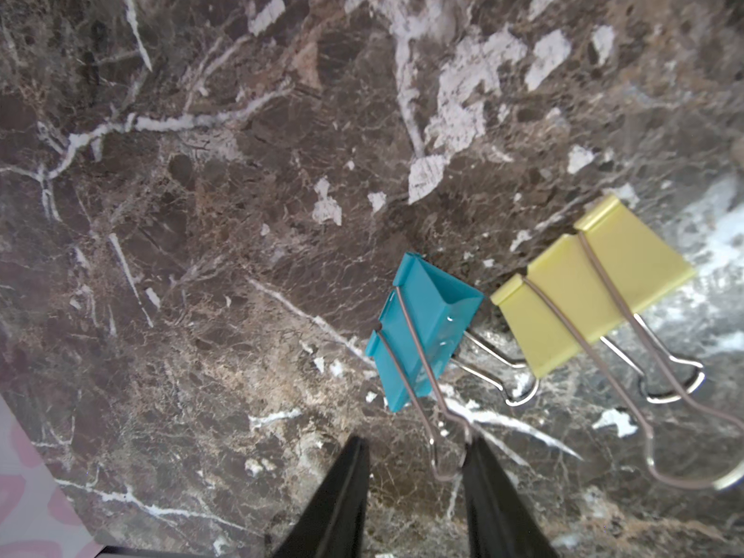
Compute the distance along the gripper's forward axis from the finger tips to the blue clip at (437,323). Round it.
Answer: Roughly 3 cm.
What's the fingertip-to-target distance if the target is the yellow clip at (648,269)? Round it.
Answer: Roughly 8 cm.
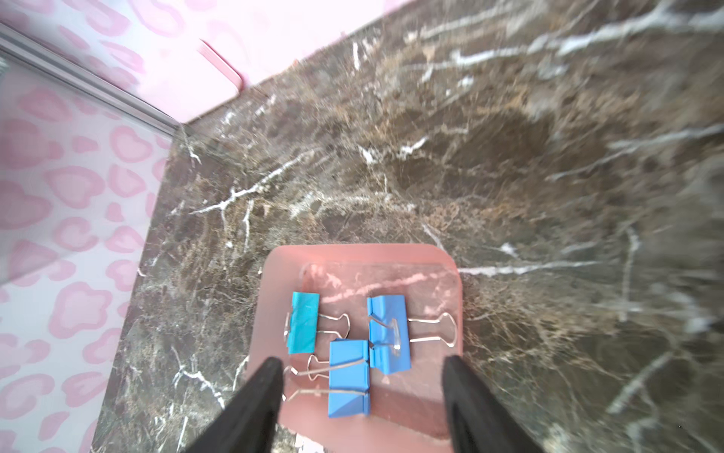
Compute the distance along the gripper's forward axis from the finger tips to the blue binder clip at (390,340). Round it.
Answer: Roughly 7 cm.
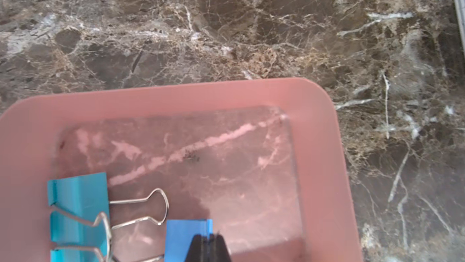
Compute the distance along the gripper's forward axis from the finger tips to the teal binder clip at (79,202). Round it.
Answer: Roughly 3 cm.
